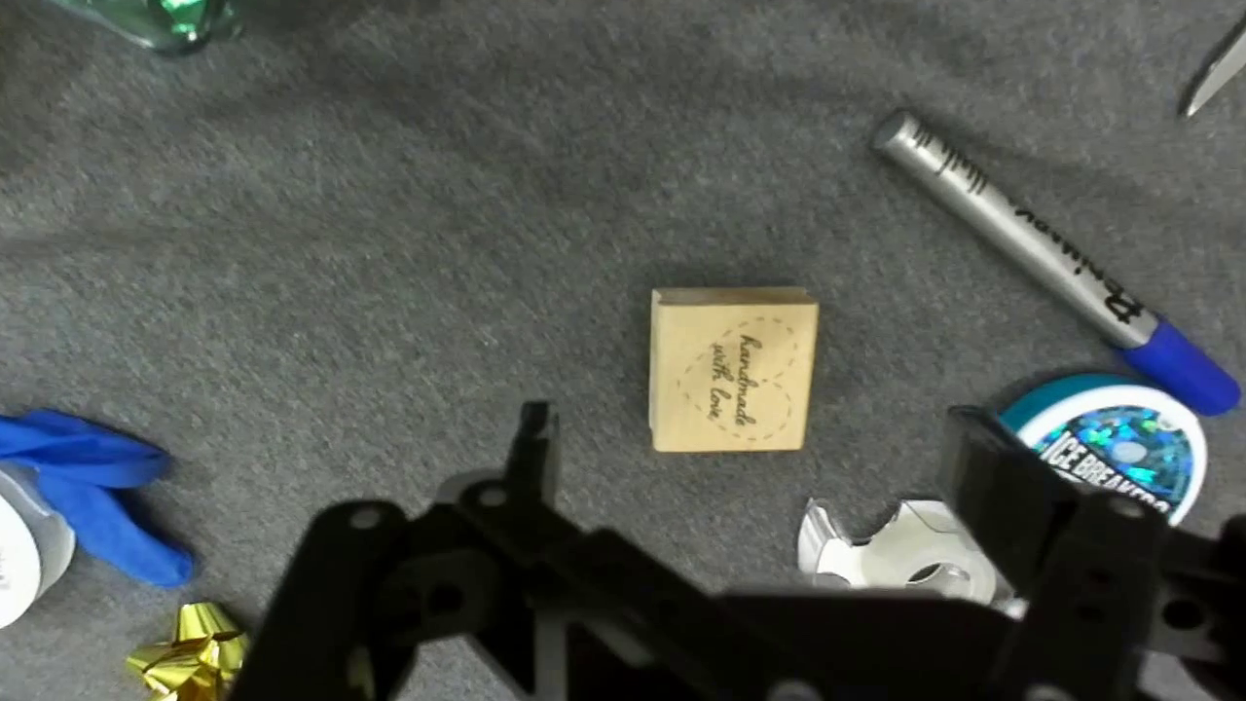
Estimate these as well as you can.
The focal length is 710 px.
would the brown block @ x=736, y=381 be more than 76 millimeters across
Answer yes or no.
no
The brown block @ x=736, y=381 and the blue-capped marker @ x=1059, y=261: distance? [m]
I'd say 0.111 meters.
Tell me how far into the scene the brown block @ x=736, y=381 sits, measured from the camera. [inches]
Roughly 9.0 inches.
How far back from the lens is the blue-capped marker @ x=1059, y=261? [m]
0.230 meters, roughly.
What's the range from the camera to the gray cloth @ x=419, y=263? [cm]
I'd say 23.7 centimeters.
